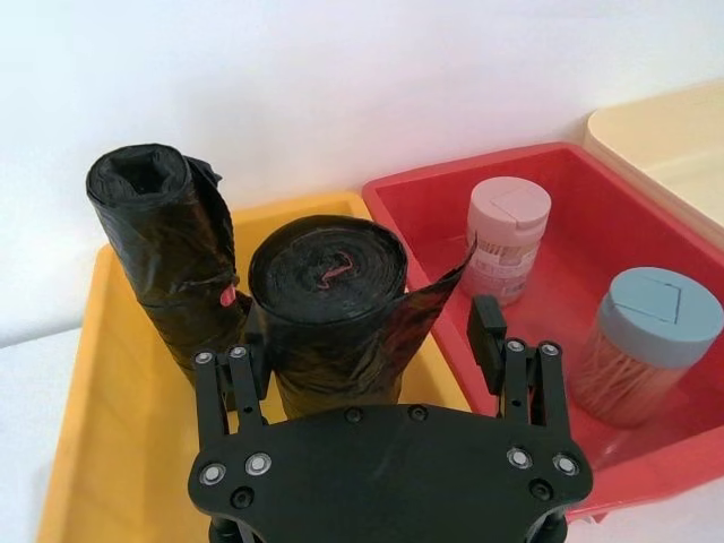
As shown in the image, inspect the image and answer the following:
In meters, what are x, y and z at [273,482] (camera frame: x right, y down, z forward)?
(-0.020, 0.048, 0.102)

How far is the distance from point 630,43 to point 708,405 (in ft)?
0.945

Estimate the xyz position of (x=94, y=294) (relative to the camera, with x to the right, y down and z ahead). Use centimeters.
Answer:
(-16.9, 1.4, 28.0)

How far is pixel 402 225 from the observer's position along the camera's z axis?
0.362 metres

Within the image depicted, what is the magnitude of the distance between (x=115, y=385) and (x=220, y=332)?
0.077 m

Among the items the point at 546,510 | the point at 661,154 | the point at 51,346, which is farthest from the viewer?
the point at 661,154

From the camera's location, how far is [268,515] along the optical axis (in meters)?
0.095

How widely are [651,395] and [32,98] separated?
1.197ft

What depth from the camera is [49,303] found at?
0.317 meters

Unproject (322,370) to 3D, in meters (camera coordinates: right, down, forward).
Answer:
(-0.013, 0.033, 0.149)

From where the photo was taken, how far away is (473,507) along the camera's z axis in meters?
0.096

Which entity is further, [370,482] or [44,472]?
[44,472]

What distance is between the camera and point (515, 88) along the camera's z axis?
34.8 centimetres

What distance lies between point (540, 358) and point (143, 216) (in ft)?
0.519

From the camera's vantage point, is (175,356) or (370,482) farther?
(175,356)

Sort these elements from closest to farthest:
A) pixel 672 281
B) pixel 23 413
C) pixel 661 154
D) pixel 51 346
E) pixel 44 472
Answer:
pixel 672 281
pixel 44 472
pixel 23 413
pixel 51 346
pixel 661 154

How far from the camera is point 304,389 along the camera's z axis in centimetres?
15.8

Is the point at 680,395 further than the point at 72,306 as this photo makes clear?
No

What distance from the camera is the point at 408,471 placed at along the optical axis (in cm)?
10.4

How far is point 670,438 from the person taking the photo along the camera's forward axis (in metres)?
0.265

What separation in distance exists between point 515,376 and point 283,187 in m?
0.224

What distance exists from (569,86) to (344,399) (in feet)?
1.119

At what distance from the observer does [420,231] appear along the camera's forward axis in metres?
0.372
